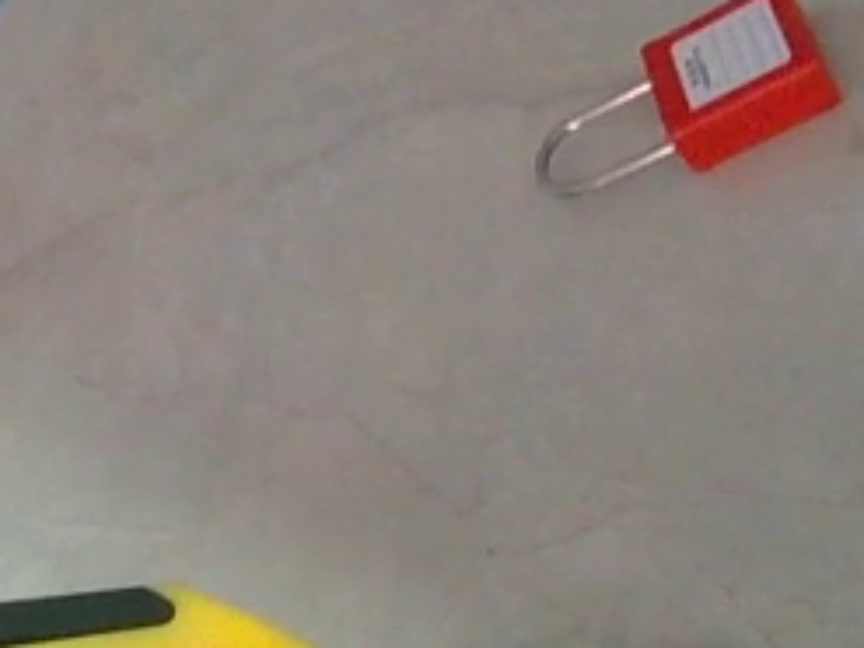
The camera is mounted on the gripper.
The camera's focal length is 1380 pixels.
Question: Moving sideways, through which edge could the padlock leave the frame only after the longer trip: right or left?
1: right
2: left
Answer: 2

Question: If the gripper is at the image centre, which way, right or left, must it move in the image to get away from the padlock?
1: left
2: right
Answer: 1

